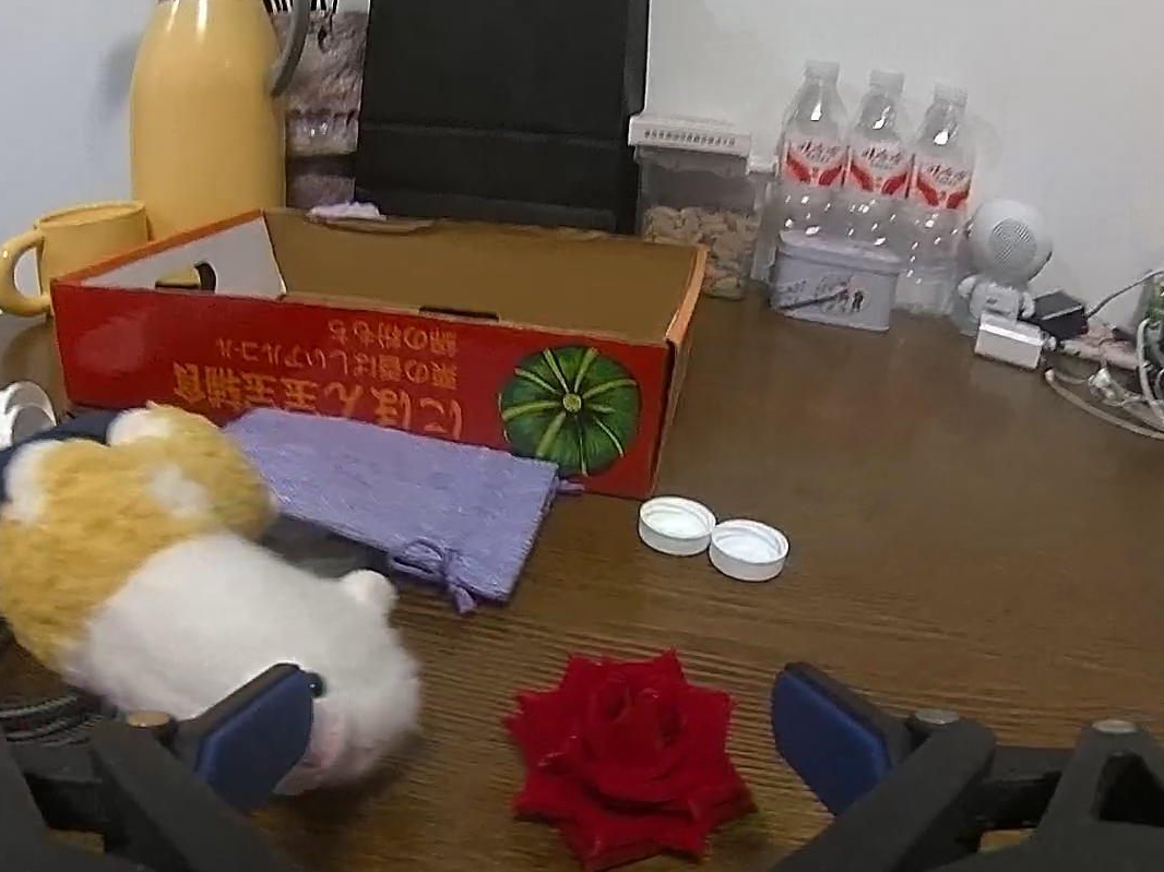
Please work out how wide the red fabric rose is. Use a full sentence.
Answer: Width-wise, the red fabric rose comes in at 1.9 in.
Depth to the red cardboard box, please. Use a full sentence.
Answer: The camera depth at the red cardboard box is 13.6 in.
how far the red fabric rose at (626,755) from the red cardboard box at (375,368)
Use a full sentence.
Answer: The distance of the red fabric rose from the red cardboard box is about 8.6 in.
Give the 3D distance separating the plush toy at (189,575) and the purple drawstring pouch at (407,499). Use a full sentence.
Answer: The 3D distance between the plush toy and the purple drawstring pouch comes to 5.2 in.
